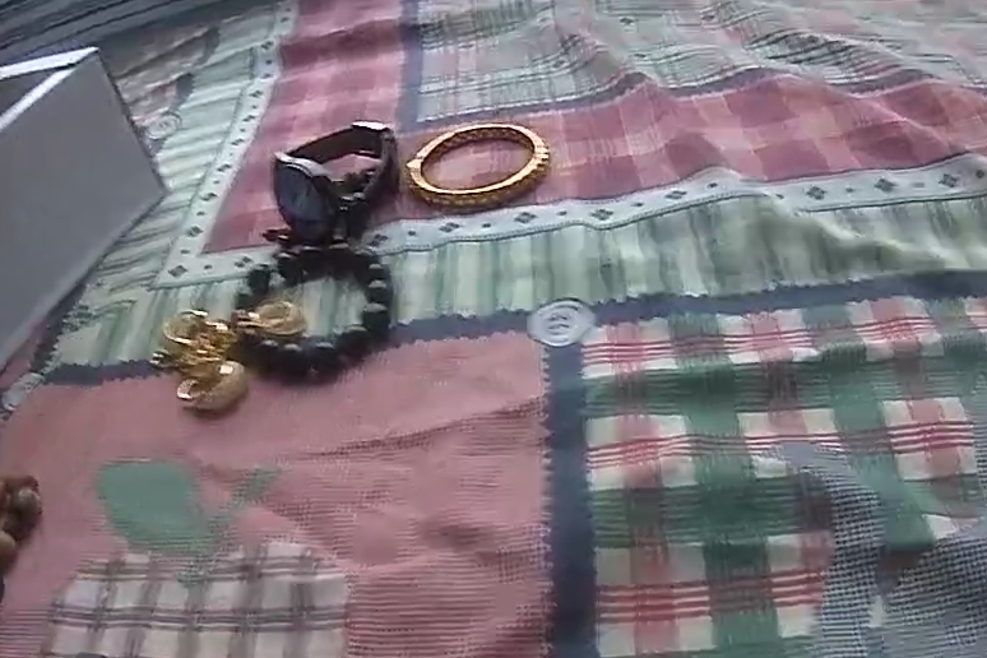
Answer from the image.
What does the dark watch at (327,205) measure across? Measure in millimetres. About 53 mm
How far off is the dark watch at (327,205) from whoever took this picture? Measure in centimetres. About 32.7 cm
